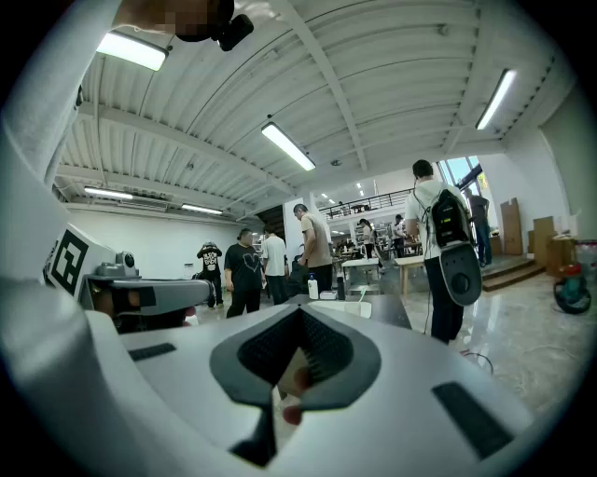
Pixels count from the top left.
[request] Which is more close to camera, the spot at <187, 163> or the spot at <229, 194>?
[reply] spot at <187, 163>
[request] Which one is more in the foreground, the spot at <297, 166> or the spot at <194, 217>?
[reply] spot at <297, 166>
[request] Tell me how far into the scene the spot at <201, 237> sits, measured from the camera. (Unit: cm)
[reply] 384
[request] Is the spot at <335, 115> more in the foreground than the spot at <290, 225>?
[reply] yep
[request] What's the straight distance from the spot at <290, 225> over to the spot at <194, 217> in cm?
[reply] 289
